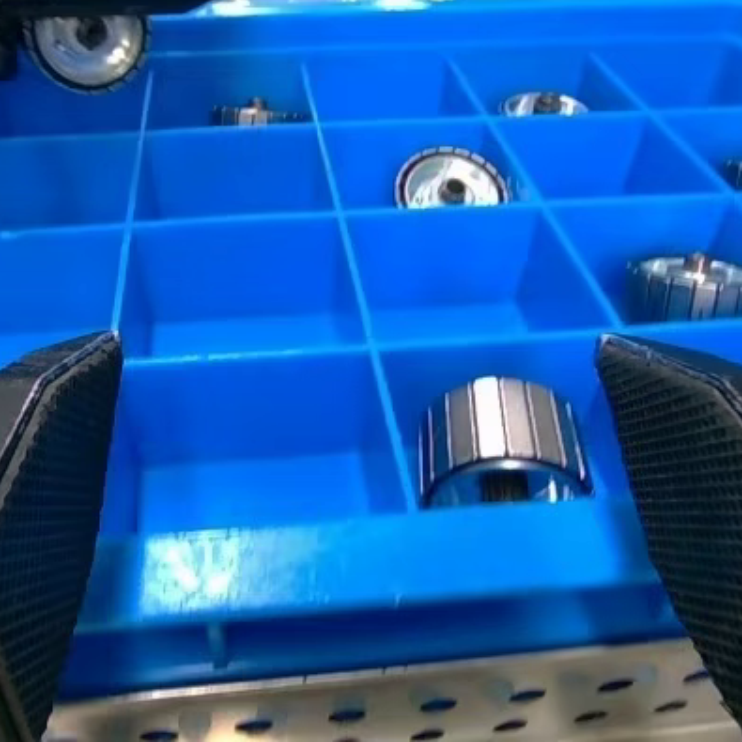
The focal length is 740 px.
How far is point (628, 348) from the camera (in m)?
0.098
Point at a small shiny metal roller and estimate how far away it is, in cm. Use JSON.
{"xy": [694, 286], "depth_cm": 17.8}
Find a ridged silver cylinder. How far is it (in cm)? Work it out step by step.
Location: (498, 440)
Edges: (420, 444), (578, 436)
Size in the image = sqrt((578 - 420)**2 + (444 - 436)**2) = 158 px
True size ~ 3.0 cm
Depth = focal length * true size / size in the image = 740 * 3.0 / 158 = 14.1 cm
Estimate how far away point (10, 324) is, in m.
0.196
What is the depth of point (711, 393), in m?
0.078
